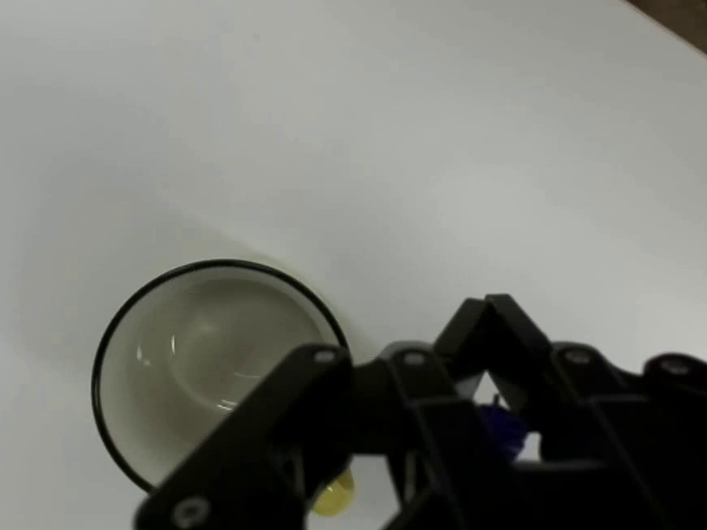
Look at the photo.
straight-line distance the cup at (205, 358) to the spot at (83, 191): 10 centimeters.
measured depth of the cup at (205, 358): 31 centimeters.
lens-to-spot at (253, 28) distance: 30 centimeters.
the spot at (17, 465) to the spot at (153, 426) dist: 8 centimeters.
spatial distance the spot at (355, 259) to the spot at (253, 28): 13 centimeters.
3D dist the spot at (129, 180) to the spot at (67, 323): 8 centimeters.
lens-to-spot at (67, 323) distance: 30 centimeters.
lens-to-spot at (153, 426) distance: 29 centimeters.
